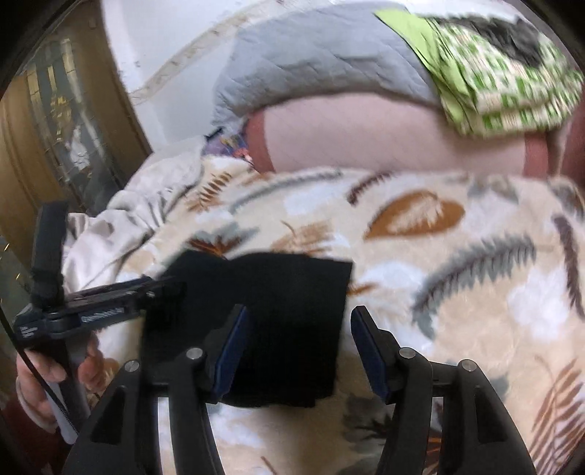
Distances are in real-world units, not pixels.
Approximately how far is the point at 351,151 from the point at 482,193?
289 millimetres

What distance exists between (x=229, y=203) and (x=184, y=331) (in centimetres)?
32.9

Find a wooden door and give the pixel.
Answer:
(48,121)

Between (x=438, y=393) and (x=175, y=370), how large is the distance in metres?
0.10

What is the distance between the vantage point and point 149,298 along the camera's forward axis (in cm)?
16.0

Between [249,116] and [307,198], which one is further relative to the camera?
[249,116]

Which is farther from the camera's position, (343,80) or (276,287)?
(343,80)

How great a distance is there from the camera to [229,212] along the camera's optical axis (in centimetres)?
42.5

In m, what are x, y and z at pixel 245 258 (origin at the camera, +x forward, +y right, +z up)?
(0.222, -0.052, -0.007)

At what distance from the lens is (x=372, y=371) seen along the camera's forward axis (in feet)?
0.26

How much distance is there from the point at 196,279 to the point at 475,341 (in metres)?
0.28

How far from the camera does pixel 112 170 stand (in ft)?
2.83

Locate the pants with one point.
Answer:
(277, 314)

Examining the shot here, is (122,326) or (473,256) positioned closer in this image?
(473,256)

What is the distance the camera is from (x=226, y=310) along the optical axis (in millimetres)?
187

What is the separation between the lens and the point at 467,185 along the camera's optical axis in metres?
0.31

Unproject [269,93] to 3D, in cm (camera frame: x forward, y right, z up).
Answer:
(45.3, -7.0, 39.1)

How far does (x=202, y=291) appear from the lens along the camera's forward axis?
208 millimetres

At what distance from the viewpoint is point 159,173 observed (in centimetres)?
66.9
